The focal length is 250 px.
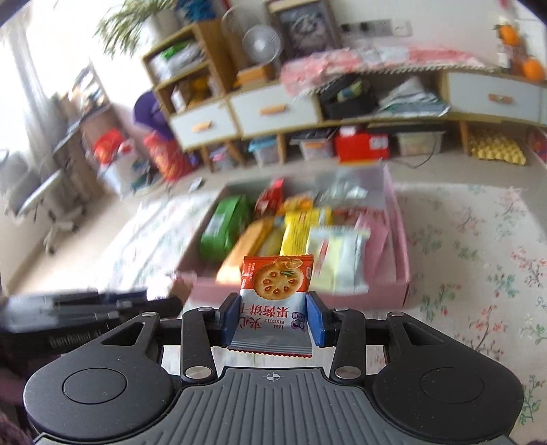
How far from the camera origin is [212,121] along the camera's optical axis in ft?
3.704

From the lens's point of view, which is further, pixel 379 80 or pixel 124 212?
pixel 124 212

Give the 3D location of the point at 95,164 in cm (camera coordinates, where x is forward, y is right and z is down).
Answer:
(161.2, -142.6, -57.5)

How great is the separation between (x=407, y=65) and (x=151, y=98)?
1.300 m

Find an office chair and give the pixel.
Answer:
(44, 205)

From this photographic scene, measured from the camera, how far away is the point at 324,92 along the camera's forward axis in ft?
2.863

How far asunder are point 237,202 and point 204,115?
3.220 ft

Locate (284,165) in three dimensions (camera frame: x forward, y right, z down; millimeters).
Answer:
(1212, 52, -343)

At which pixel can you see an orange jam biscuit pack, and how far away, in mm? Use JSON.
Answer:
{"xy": [275, 298], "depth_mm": 128}

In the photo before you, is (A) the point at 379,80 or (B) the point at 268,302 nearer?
(B) the point at 268,302

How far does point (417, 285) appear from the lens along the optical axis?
0.755ft

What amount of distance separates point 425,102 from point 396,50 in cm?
23.5

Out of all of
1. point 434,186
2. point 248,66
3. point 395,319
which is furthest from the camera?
point 248,66

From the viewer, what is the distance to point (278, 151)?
3.953 feet

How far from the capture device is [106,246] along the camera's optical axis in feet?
4.262

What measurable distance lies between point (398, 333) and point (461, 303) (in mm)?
192

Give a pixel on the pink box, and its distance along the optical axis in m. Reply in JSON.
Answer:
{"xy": [376, 294], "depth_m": 0.206}

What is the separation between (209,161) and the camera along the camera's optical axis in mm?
1371

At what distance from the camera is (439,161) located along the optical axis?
2.867 ft

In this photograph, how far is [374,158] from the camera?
39.46 inches
